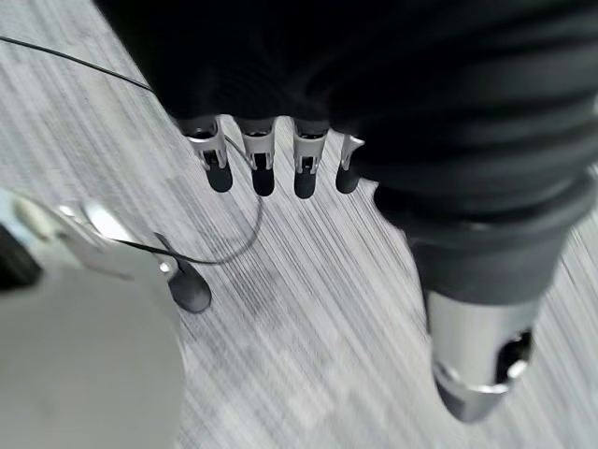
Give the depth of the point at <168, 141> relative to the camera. 59.9 centimetres
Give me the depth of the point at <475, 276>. 6.1 centimetres
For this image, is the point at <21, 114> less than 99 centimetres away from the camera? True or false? True
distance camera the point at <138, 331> 17.2 centimetres
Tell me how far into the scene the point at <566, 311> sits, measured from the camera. 86.3 centimetres
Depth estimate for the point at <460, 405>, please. 8.8 centimetres
